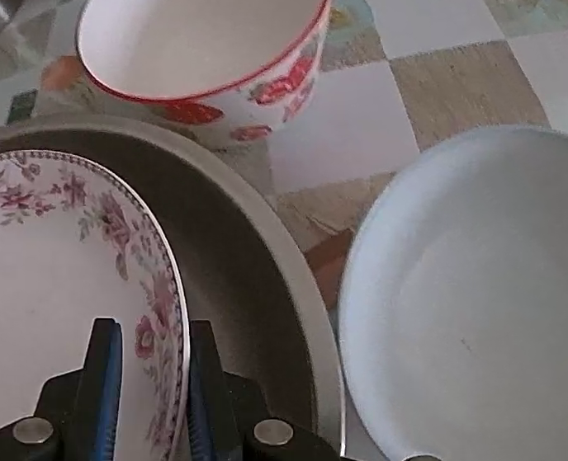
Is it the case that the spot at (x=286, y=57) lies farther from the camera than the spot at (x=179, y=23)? no
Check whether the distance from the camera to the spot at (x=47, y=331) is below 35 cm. yes
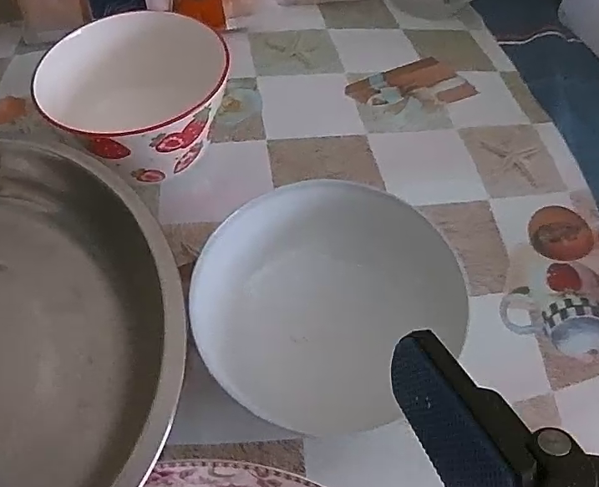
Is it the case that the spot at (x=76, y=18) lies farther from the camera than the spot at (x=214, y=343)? yes
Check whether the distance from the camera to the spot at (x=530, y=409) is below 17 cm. no
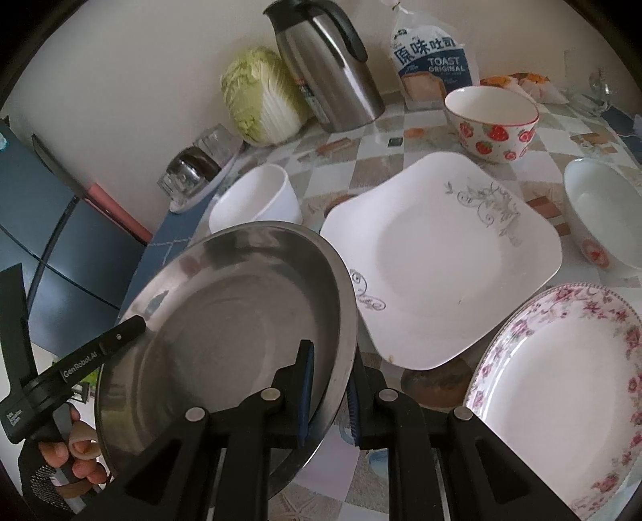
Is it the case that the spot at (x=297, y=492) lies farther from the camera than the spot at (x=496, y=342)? yes
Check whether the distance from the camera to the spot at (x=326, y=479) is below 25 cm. yes
